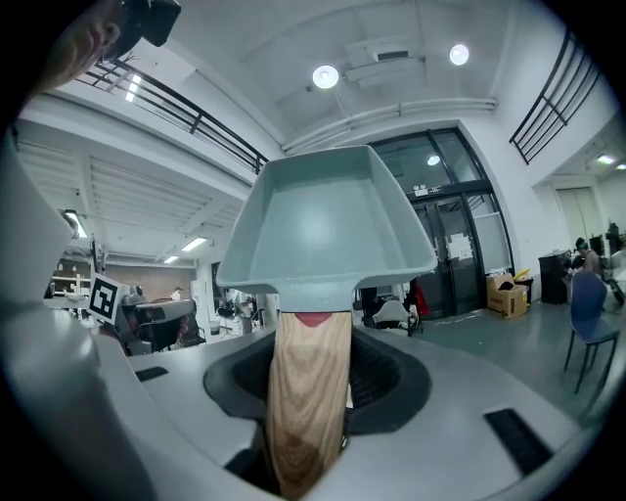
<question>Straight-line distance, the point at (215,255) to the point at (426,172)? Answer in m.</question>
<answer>8.04 m</answer>
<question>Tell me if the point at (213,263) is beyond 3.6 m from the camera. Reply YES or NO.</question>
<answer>YES</answer>
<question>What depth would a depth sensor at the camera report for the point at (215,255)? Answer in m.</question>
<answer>5.72 m</answer>
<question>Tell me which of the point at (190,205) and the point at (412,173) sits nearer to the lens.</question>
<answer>The point at (190,205)</answer>
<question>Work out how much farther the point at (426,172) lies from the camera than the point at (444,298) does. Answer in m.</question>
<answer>0.41 m</answer>
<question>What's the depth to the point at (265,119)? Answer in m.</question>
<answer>3.00 m</answer>
